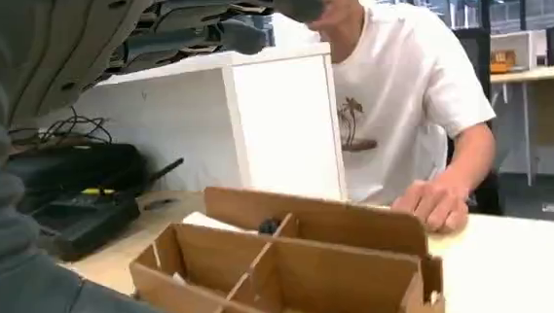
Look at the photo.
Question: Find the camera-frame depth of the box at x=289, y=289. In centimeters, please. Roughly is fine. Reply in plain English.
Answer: Looking through the camera, the box at x=289, y=289 is about 28 centimeters away.

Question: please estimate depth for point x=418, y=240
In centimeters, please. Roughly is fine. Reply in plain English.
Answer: The distance between the lens and point x=418, y=240 is 24 centimeters.

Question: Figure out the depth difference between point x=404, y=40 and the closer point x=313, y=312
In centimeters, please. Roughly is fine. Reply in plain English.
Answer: Taking point x=313, y=312 as the reference, point x=404, y=40 is farther away by 58 centimeters.

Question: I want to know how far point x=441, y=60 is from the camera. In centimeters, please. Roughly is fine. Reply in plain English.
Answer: In camera coordinates, point x=441, y=60 has a depth of 82 centimeters.

